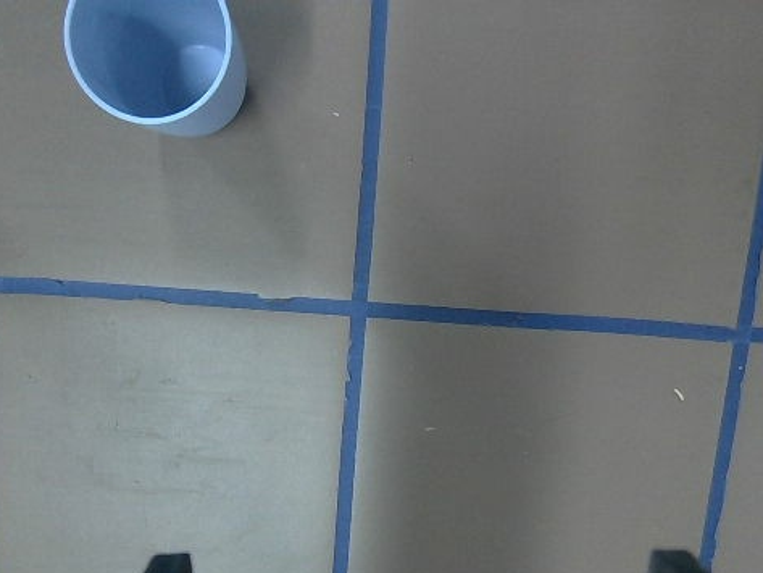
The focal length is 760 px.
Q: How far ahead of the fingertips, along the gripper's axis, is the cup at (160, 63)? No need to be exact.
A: about 13 inches
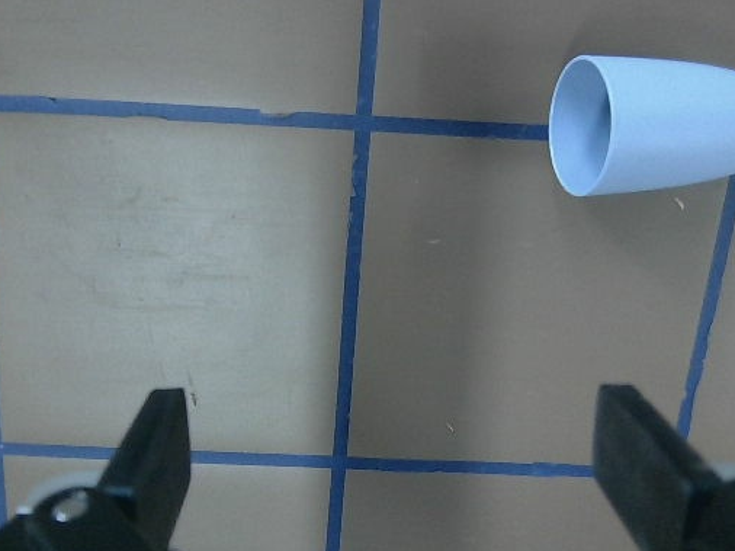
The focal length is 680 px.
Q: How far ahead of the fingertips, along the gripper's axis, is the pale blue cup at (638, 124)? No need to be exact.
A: about 8 inches
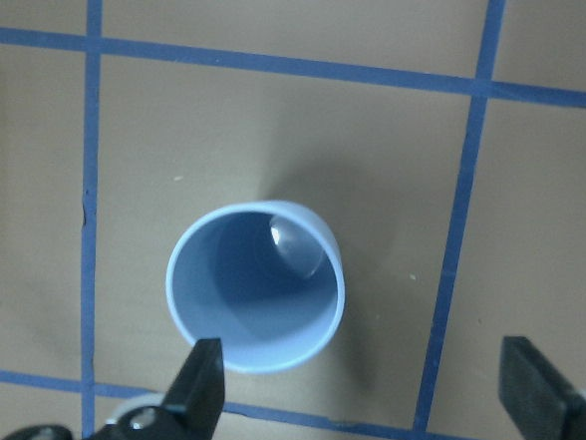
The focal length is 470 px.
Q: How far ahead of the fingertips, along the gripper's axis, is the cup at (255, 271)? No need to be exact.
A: about 5 inches
